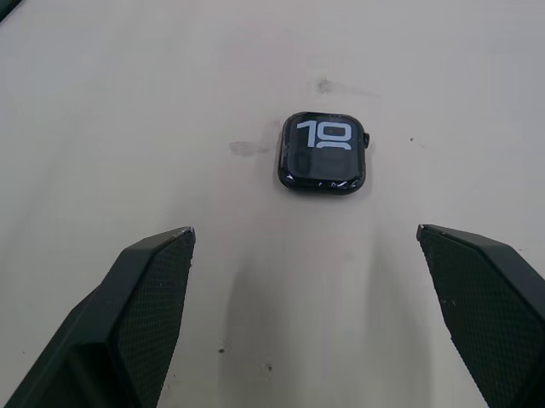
Distance from camera to the spot at (278,213): does it exceed 9 in? Answer in JSON.
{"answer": false}
Distance from camera to the spot at (503,268): does it exceed 2 in? Answer in JSON.
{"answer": true}
Distance from camera to the spot at (373,329): does it exceed 6 in? Answer in JSON.
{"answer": false}
Distance from camera to the spot at (261,337): does it exceed 8 in? Answer in JSON.
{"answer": false}
Distance from camera to the spot at (450,261): does it exceed 1.6 in? Answer in JSON.
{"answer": true}
